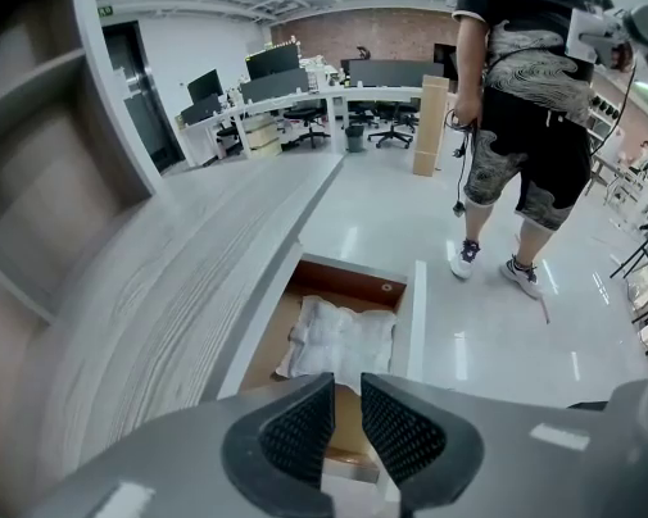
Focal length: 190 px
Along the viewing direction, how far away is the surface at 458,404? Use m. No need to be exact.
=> Approx. 0.05 metres
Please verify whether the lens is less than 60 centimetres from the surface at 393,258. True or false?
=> False
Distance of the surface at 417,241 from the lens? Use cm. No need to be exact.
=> Approx. 107 centimetres
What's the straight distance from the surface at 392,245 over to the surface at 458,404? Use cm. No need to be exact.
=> Approx. 111 centimetres
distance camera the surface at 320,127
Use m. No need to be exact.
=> Approx. 3.09 metres
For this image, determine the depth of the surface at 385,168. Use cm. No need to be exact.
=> Approx. 188 centimetres
